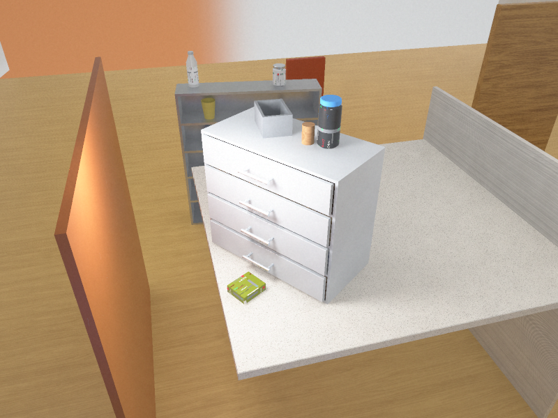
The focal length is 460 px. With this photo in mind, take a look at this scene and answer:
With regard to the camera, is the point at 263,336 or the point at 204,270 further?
the point at 204,270

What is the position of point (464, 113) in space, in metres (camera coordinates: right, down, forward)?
(0.801, -0.410, 1.972)

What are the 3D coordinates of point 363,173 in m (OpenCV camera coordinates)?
(0.227, -0.096, 1.225)

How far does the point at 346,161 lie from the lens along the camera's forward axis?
1212mm

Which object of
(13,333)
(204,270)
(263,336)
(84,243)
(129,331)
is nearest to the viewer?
(84,243)

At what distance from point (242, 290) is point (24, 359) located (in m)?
1.284

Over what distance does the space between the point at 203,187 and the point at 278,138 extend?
2.216 ft

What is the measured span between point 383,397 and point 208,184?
45.22 inches

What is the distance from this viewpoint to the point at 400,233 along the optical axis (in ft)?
5.412

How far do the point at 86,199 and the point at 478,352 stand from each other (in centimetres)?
181.1

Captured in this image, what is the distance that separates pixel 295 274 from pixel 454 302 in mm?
481

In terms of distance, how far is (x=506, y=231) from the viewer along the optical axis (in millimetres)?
1662

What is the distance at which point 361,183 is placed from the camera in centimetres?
123.9

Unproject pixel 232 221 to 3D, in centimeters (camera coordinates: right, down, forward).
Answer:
(-14.8, 3.9, 145.9)

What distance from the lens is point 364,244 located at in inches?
56.00

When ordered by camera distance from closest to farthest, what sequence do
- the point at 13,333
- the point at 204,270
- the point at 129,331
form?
1. the point at 129,331
2. the point at 13,333
3. the point at 204,270

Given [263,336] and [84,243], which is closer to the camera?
[84,243]

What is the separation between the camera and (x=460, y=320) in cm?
130.9

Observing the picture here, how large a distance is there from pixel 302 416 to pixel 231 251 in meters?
0.766

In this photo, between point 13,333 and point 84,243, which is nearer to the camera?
point 84,243

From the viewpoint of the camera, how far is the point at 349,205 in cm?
122.6

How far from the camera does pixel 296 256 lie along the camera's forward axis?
4.370 feet

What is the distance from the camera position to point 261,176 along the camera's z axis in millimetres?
1278
